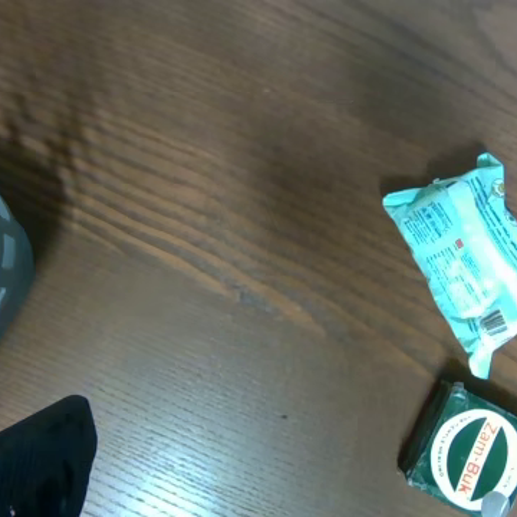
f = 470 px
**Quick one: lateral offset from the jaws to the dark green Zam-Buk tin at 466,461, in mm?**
87 mm to the right

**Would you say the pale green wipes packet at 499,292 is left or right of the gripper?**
right

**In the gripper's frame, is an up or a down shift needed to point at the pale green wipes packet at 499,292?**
down

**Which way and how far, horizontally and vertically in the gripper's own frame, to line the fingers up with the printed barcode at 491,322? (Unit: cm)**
10.4 cm to the right, then 8.1 cm down

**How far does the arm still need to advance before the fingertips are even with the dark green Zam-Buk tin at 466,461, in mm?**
118 mm

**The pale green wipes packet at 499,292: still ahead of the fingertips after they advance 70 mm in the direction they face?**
yes

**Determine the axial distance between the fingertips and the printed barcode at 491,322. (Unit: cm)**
15.8 cm

